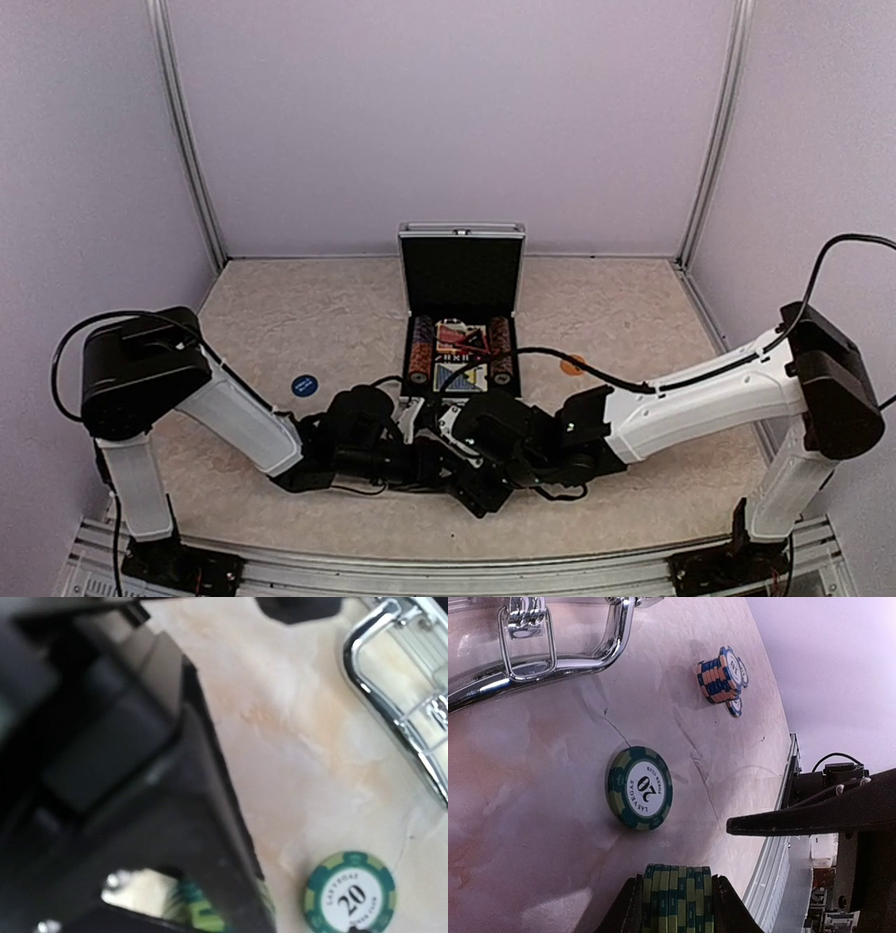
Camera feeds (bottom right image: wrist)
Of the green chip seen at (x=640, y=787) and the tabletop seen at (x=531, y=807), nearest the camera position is the tabletop.
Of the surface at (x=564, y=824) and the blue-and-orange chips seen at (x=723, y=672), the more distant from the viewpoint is the blue-and-orange chips seen at (x=723, y=672).
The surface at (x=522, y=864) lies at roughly 69 millimeters from the camera.
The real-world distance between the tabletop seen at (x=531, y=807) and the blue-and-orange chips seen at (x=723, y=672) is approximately 153 millimeters.
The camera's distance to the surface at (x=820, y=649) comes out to 455 millimeters.
